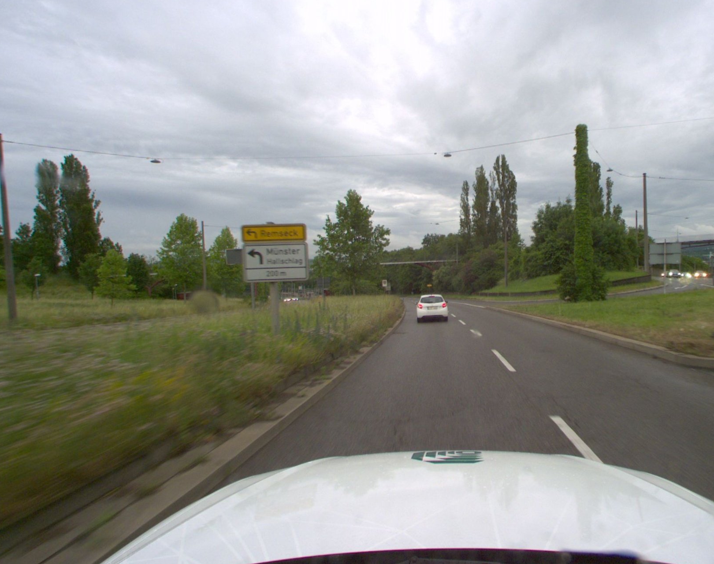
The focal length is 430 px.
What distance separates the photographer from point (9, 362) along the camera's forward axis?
17.9 ft

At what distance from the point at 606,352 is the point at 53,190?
101 m

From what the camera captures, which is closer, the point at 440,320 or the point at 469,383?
the point at 469,383

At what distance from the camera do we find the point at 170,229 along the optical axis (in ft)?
198

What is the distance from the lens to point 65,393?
4168 millimetres

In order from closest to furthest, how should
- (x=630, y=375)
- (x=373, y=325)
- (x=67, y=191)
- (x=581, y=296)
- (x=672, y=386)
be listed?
(x=672, y=386) → (x=630, y=375) → (x=373, y=325) → (x=581, y=296) → (x=67, y=191)

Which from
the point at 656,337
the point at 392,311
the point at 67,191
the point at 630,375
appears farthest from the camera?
the point at 67,191

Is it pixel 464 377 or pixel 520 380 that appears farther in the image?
pixel 464 377

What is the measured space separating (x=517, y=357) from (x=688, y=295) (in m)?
17.6

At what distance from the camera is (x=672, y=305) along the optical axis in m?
16.6

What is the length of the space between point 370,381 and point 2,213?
28.9 meters

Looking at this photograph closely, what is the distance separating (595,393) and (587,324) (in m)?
8.61

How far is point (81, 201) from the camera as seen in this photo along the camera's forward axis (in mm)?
90620

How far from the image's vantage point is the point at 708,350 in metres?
7.29

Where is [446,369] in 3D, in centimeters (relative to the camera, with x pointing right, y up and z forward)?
(185, -173, 842)

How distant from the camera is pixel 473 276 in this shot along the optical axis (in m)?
64.4

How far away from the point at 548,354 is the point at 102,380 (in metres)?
8.23

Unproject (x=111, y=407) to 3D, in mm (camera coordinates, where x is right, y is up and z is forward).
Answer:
(-1787, -942, 3654)

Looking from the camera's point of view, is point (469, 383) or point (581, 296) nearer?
point (469, 383)

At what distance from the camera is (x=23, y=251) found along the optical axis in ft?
270

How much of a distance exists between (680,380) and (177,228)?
59.6m

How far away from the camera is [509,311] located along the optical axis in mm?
25104

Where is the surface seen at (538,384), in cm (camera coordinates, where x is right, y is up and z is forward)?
(299, -165, 652)
